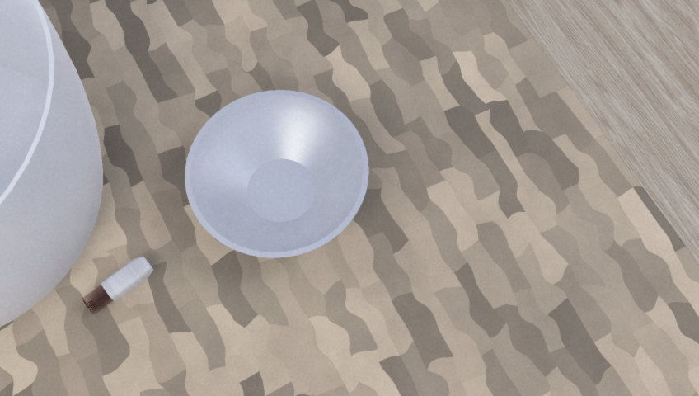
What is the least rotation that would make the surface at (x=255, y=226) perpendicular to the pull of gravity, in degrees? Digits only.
43
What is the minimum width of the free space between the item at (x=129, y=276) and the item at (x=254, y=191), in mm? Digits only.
49
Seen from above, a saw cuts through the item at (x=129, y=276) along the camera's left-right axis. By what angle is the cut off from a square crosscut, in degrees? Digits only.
50
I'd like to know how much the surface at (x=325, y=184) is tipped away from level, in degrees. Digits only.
42
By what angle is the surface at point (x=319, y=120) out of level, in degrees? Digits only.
49
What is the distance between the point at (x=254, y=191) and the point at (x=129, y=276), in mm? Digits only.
101
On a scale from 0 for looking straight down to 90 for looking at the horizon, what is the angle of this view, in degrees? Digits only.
22
